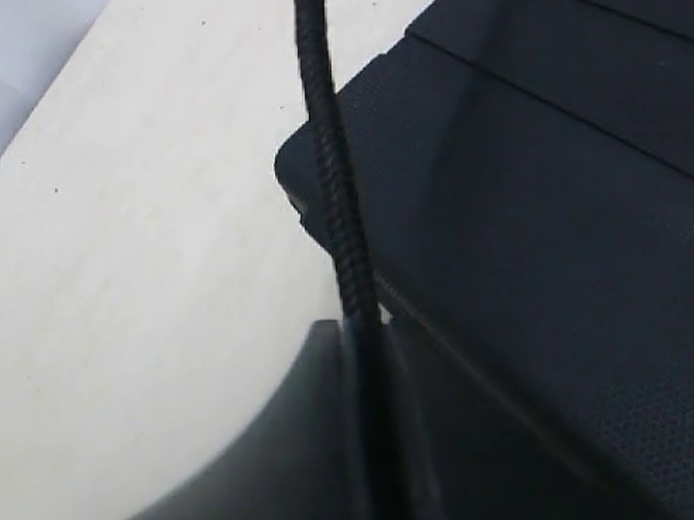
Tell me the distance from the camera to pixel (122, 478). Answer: ~11.6 in
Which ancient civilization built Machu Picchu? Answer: Machu Picchu was built by the Inca.
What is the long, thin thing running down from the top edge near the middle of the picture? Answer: It looks like a black braided cord or cable.
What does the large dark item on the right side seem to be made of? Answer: It seems to be made of a textured woven fabric.
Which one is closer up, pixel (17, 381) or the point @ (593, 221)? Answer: the point @ (593, 221)
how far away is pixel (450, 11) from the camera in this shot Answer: ~9.6 in
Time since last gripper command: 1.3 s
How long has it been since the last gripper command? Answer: 1.3 seconds
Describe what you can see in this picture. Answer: A black ribbed strand hangs in front of your camera, with a large dark navy item with a rounded corner lying on a pale, speckled surface behind it and blurry dark shapes at the bottom.
